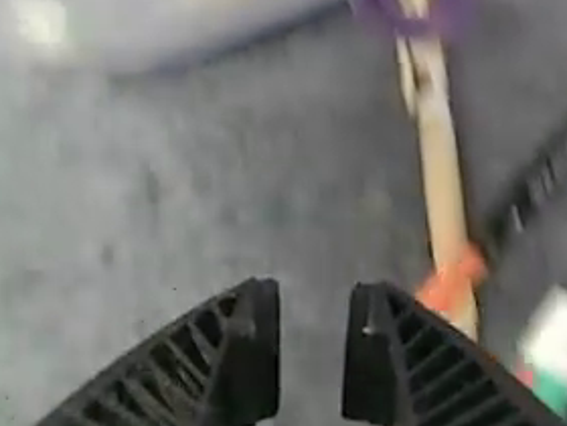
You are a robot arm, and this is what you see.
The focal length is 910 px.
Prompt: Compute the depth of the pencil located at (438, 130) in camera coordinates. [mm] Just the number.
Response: 294

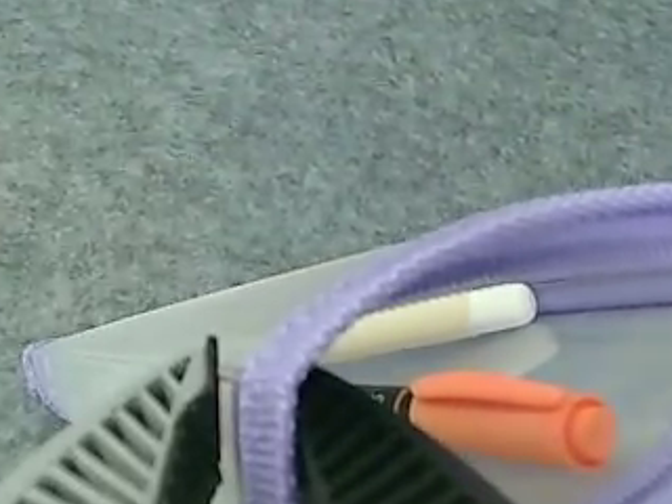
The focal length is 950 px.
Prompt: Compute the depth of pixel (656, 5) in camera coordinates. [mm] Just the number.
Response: 444

